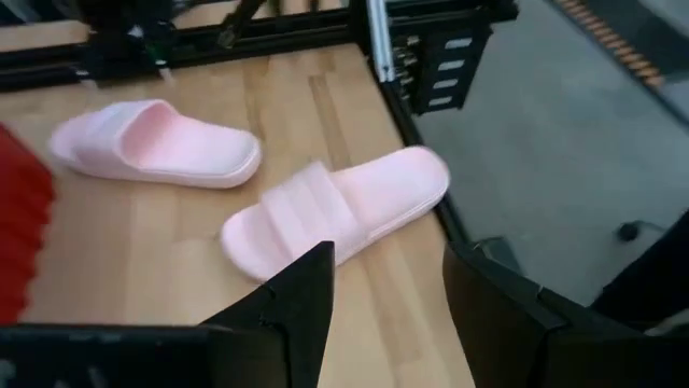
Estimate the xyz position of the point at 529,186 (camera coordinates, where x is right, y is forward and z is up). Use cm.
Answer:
(88.0, 168.3, 5.1)

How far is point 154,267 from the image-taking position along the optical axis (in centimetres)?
35.9

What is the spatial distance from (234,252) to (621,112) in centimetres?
241.1

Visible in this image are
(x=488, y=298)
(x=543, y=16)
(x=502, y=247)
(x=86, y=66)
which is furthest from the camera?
(x=543, y=16)

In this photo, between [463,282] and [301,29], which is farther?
[301,29]

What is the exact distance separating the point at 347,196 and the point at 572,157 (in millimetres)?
1840

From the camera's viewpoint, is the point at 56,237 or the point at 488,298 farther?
the point at 56,237

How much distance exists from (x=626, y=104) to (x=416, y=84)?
79.45 inches

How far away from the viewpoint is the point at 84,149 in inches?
15.58

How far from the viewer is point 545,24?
2500mm

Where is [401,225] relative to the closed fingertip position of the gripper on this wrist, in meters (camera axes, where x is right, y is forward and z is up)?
(0.047, 0.263, -0.011)

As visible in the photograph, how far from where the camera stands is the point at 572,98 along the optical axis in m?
2.039

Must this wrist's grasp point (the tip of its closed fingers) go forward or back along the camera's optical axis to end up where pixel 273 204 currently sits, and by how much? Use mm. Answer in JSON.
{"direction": "forward", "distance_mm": 239}

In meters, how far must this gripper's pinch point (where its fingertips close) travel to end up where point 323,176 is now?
0.249

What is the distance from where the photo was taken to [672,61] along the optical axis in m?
2.209

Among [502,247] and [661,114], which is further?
[661,114]

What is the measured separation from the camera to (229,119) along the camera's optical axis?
19.23 inches

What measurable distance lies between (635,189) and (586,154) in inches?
10.67

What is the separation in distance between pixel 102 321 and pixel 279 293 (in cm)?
35.3

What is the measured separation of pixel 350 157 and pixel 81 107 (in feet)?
1.295

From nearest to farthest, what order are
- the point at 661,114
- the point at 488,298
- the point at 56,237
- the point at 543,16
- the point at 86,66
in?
the point at 488,298, the point at 56,237, the point at 86,66, the point at 661,114, the point at 543,16

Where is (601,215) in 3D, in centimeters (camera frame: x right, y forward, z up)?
(116.7, 158.9, -8.1)

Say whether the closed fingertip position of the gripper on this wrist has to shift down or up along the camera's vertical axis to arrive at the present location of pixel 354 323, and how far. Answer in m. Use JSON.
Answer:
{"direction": "down", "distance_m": 0.100}

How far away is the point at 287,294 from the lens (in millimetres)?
69

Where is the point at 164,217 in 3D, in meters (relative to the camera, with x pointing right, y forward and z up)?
(-0.208, 0.394, -0.022)

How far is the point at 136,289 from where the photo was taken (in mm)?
346

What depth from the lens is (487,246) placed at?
0.312m
